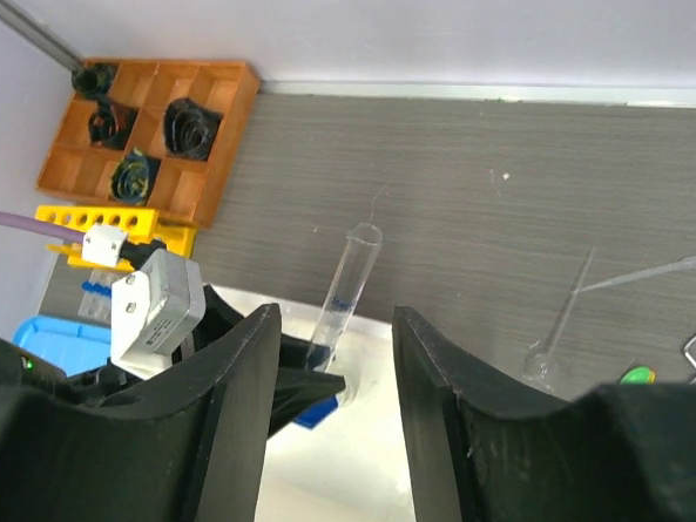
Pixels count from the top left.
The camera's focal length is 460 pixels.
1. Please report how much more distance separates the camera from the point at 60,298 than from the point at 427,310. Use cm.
19.1 centimeters
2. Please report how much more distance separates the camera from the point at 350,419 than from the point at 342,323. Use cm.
25.5 centimeters
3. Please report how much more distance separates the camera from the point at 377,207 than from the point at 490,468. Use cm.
57.2 centimeters
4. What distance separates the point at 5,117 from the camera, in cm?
72.8 centimeters
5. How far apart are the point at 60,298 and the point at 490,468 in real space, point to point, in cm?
86.8 centimeters
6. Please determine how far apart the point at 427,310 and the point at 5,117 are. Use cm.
73.2 centimeters
